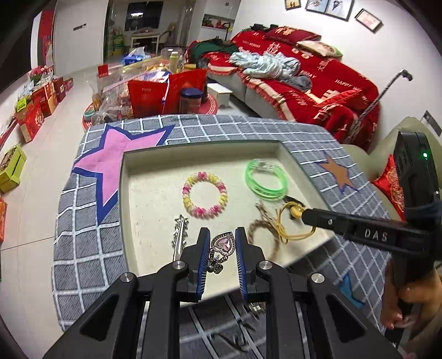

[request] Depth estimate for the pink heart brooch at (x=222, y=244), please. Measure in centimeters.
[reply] 12.3 cm.
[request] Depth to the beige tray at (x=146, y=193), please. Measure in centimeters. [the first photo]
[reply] 22.1 cm.
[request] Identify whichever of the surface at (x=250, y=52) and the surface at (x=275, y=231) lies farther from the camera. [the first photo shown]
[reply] The surface at (x=250, y=52).
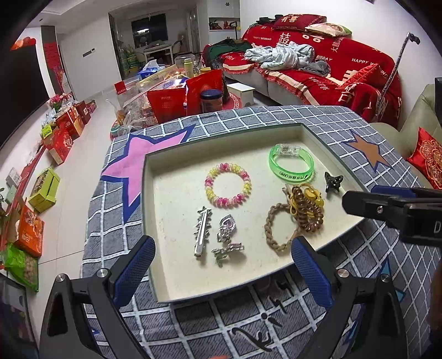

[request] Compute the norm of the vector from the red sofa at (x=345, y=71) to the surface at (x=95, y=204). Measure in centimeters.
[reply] 183.8 cm.
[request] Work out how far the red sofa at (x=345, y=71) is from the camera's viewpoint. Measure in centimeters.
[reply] 94.7 cm.
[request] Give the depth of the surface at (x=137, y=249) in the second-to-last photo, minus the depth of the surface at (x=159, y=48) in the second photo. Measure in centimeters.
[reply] -342.7 cm.
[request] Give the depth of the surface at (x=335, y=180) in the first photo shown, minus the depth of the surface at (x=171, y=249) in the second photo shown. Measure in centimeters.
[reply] 16.8 cm.
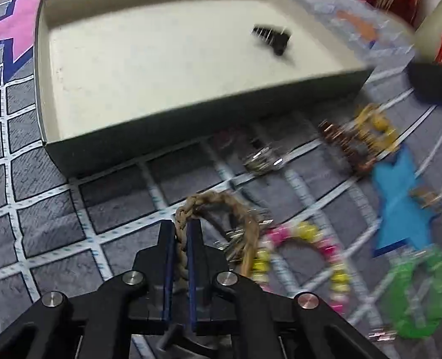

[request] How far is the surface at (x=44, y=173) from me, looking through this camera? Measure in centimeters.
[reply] 13.3 cm.
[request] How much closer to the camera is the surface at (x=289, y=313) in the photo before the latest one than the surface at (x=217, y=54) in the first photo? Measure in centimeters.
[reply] 168.4 cm.
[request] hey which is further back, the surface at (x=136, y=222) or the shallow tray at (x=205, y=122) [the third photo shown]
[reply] The shallow tray at (x=205, y=122).
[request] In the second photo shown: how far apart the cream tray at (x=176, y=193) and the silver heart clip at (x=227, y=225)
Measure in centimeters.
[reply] 8.7 cm.
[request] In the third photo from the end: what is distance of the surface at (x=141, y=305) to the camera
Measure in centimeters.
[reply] 6.0 cm.
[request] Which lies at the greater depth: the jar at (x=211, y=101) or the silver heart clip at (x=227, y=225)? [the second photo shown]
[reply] The jar.
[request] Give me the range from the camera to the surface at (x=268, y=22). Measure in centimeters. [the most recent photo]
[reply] 26.3 cm.
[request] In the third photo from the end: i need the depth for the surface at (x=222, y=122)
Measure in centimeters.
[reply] 38.3 cm.
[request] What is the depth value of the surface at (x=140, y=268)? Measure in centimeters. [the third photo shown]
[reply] 8.6 cm.
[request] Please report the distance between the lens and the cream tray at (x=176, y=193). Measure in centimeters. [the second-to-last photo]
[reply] 23.4 cm.
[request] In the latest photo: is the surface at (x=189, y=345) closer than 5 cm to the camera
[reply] No.
